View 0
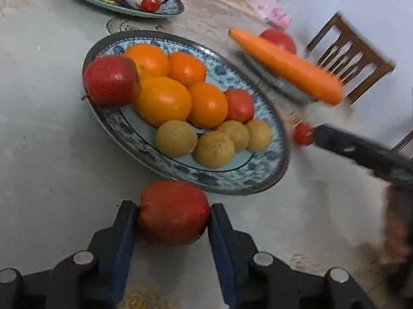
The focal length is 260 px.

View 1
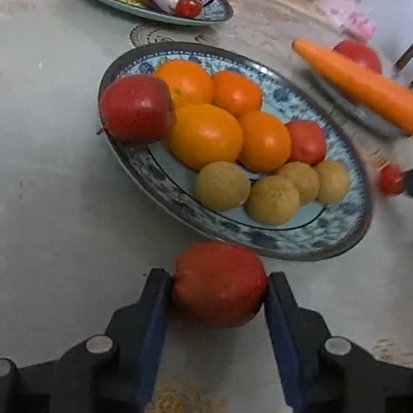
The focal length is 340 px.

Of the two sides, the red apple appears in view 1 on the right.
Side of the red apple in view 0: right.
